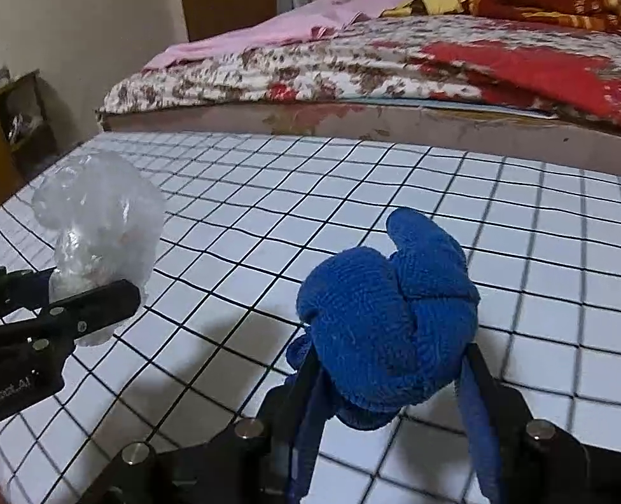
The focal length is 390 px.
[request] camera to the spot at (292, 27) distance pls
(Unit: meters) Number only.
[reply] 0.880
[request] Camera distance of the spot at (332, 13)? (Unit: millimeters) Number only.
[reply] 1012
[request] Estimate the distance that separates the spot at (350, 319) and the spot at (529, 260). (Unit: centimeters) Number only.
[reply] 22.3
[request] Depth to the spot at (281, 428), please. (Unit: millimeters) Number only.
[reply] 76
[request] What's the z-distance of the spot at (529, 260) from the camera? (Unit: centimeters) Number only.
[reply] 26.0
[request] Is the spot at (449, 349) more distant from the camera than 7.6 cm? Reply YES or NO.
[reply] YES
